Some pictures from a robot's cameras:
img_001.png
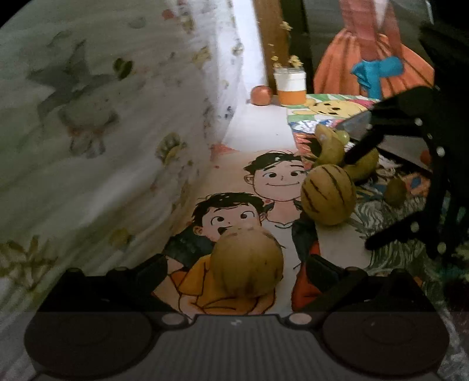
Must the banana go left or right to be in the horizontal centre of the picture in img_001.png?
left
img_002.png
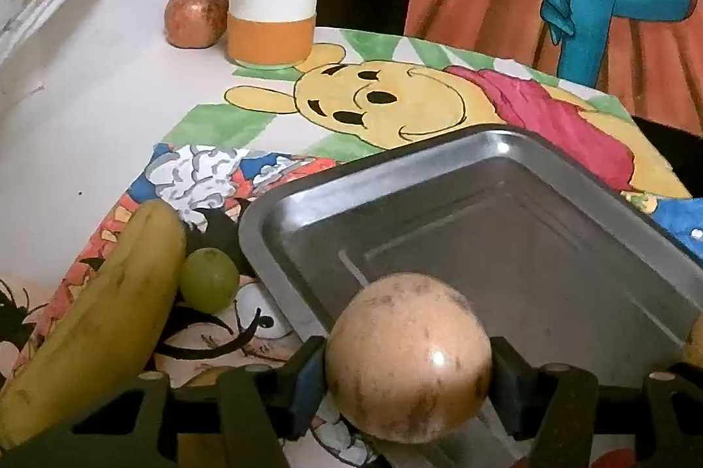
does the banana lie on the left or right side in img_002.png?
left
